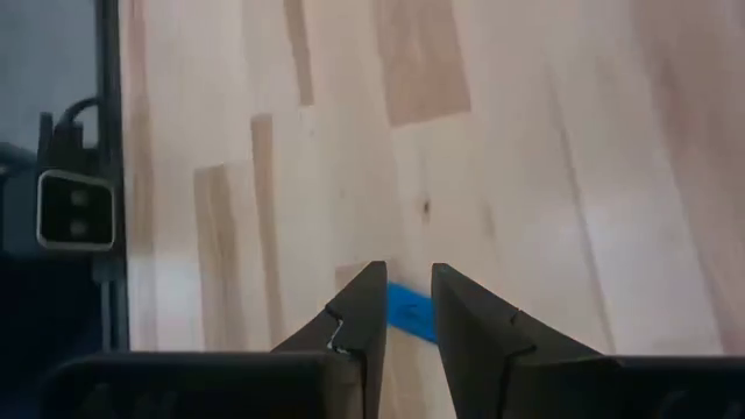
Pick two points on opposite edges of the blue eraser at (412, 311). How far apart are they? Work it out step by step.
Actual size ≈ 2.0 cm
Opposite edges: (404, 331), (419, 294)
Apparent size = √((419 − 404)² + (331 − 294)²) = 40 px
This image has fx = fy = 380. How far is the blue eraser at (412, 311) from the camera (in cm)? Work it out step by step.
Depth = focal length × actual size / apparent size = 380 × 2.0 / 40 = 19.0 cm
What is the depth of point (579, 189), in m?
0.189
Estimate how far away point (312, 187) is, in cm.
22.1
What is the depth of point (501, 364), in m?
0.061
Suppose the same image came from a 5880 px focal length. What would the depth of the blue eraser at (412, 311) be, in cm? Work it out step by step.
Depth = focal length × actual size / apparent size = 5880 × 2.0 / 40 = 294.0 cm
